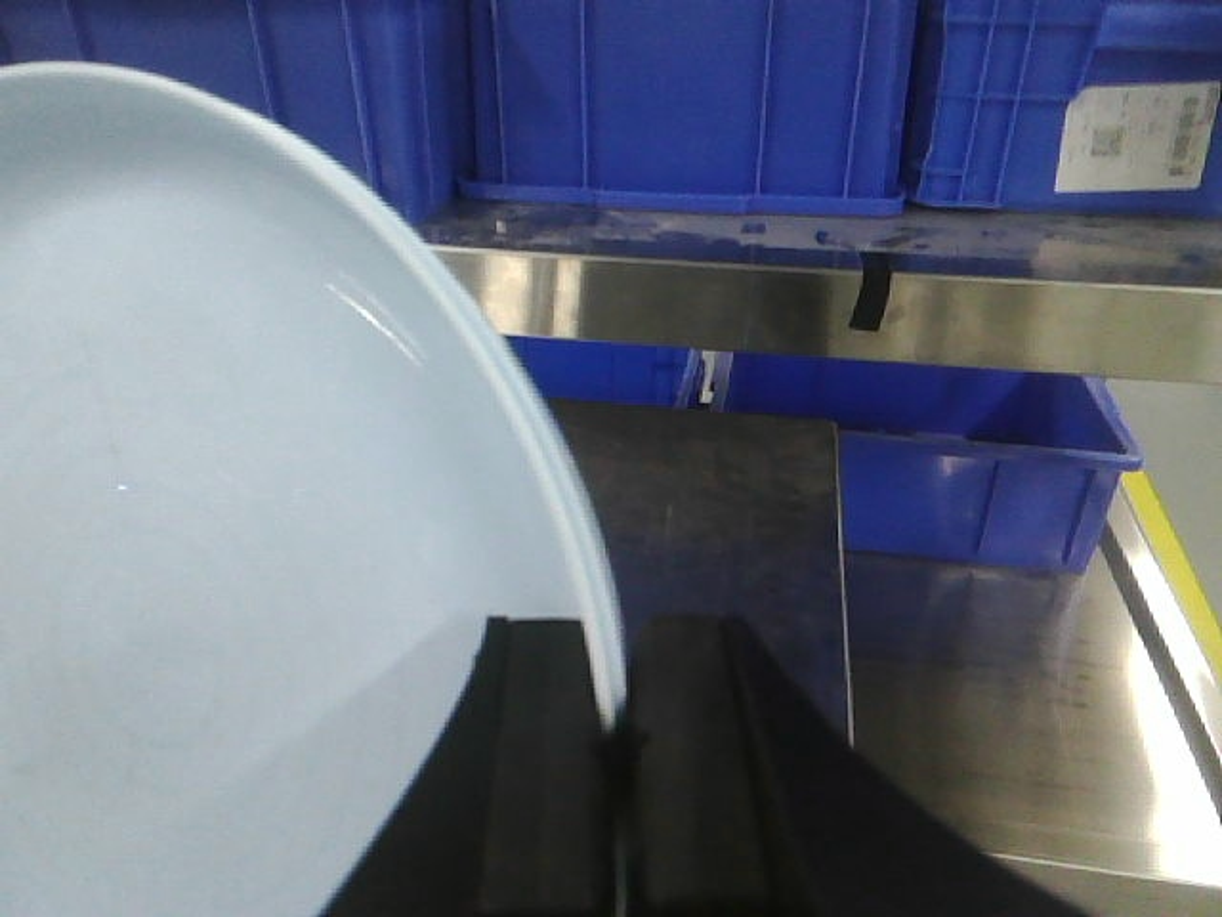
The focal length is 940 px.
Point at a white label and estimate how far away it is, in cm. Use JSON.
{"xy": [1135, 140], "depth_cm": 68.6}
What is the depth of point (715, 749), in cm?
8.8
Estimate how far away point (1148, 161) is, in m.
0.69
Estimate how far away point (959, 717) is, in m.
0.95
